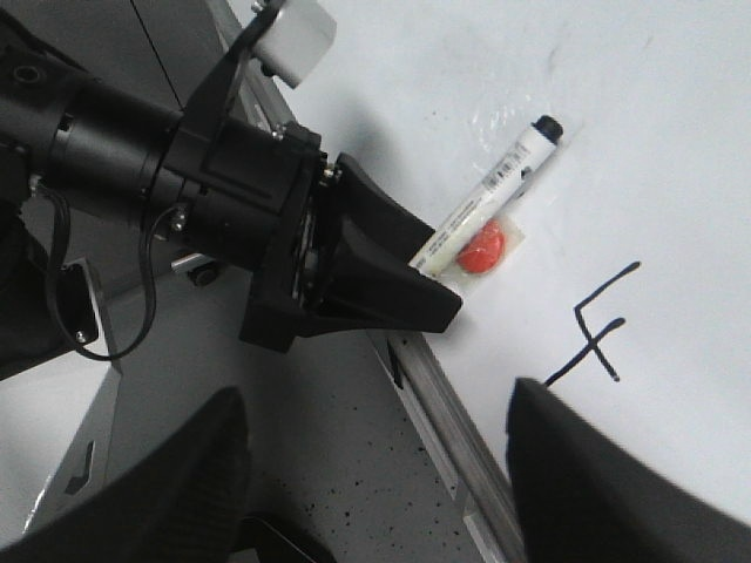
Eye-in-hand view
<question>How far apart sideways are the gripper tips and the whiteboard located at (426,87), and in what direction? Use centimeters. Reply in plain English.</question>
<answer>Centering the tool tip on the whiteboard located at (426,87) calls for a sideways translation of 3.0 centimeters right.</answer>
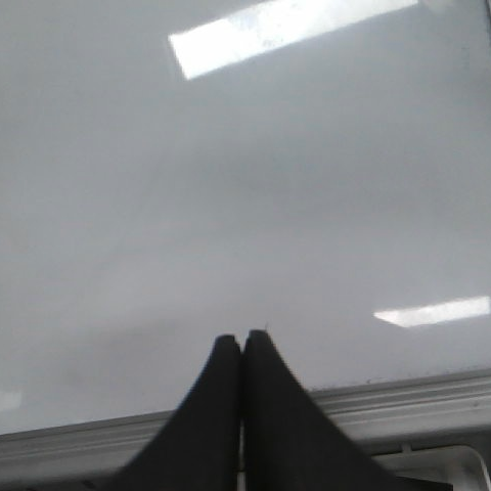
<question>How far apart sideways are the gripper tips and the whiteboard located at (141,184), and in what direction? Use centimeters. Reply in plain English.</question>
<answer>Centering the tool tip on the whiteboard located at (141,184) calls for a sideways translation of 4.1 centimeters left.</answer>
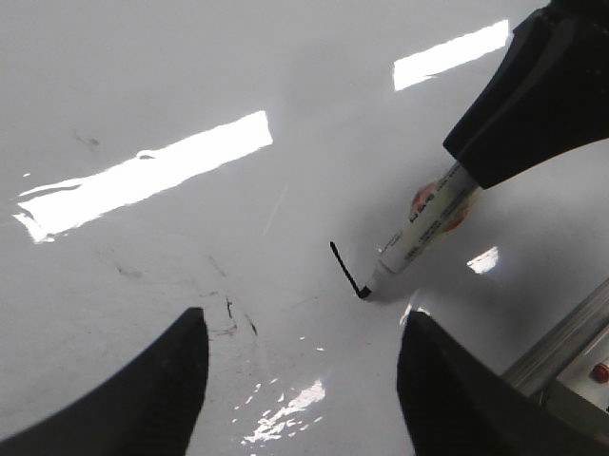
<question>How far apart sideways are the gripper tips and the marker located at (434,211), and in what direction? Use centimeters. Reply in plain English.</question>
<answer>Centering the tool tip on the marker located at (434,211) calls for a sideways translation of 6.6 centimeters right.</answer>
